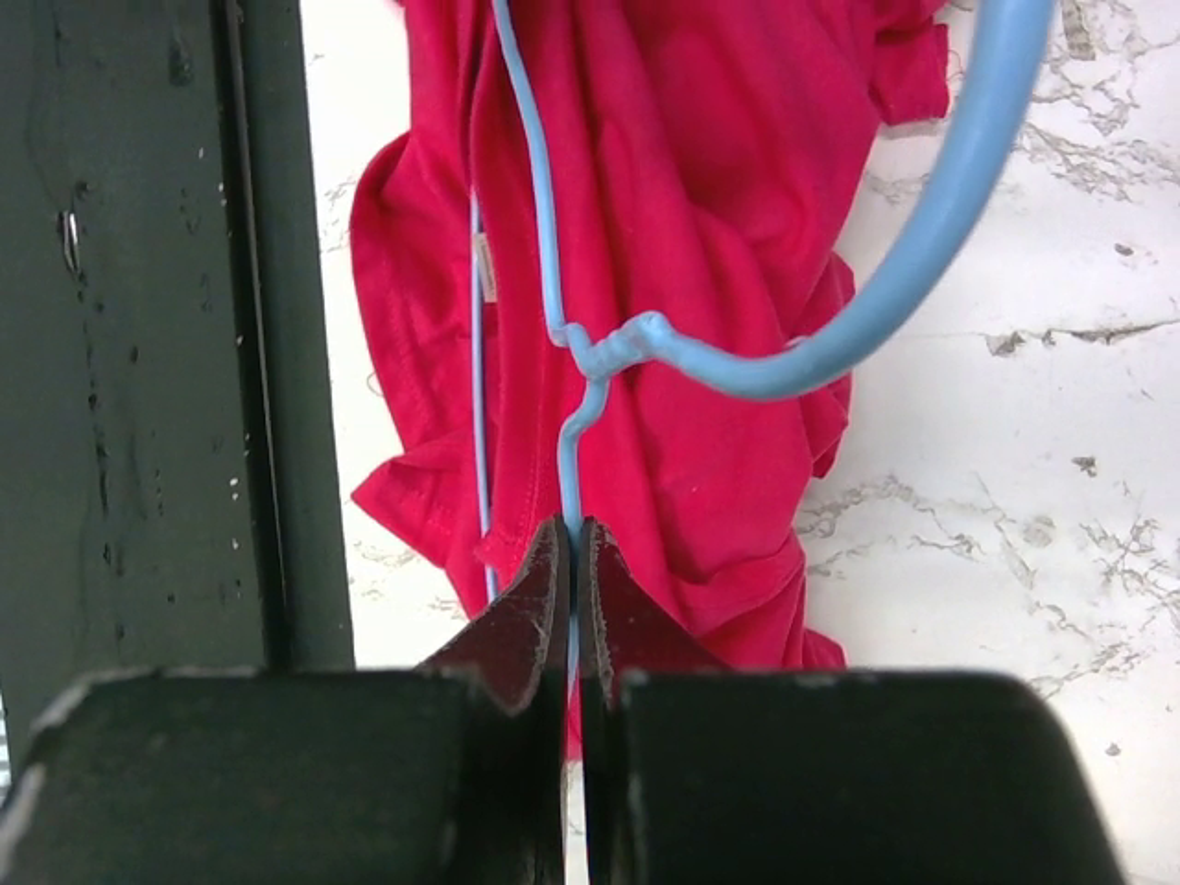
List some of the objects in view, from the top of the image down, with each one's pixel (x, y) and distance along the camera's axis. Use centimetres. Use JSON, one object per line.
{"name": "red cloth", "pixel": [708, 157], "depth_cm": 23.4}
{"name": "black metal frame", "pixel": [170, 491], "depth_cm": 29.4}

